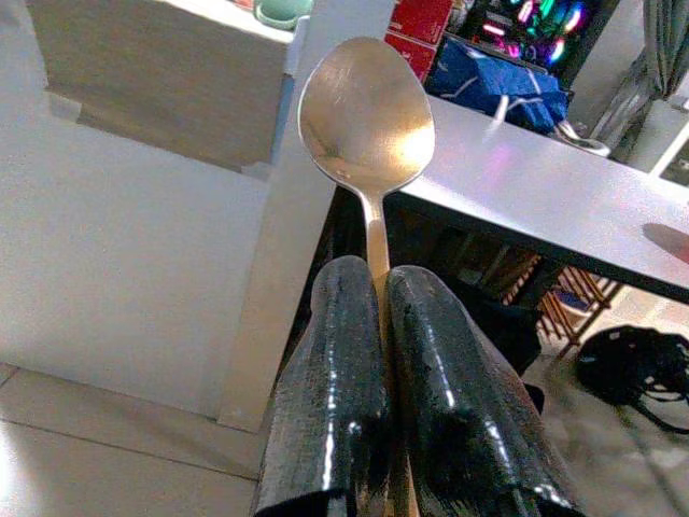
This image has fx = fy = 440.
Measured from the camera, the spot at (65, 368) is 90.7 centimeters away.
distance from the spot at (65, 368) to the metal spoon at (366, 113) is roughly 101.1 centimeters
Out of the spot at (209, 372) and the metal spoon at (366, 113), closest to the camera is the metal spoon at (366, 113).
